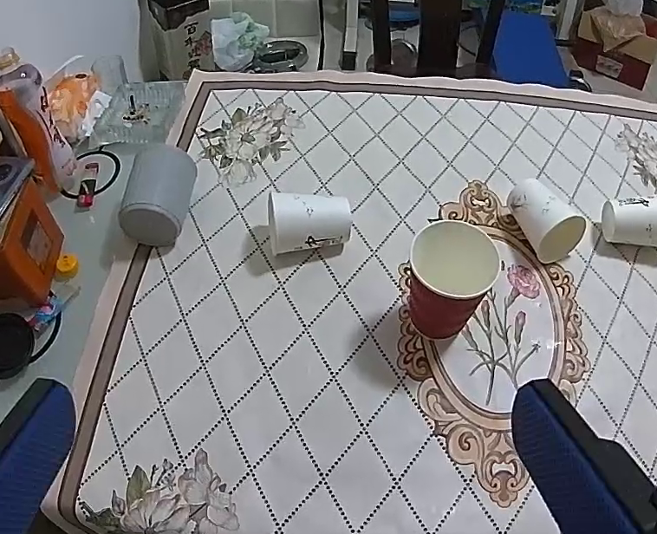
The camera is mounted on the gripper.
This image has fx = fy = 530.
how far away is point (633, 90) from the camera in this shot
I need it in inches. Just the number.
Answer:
83.1
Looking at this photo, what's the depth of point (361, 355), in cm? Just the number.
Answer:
56.0
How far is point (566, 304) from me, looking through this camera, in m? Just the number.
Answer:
0.591
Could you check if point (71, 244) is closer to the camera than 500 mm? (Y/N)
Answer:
N
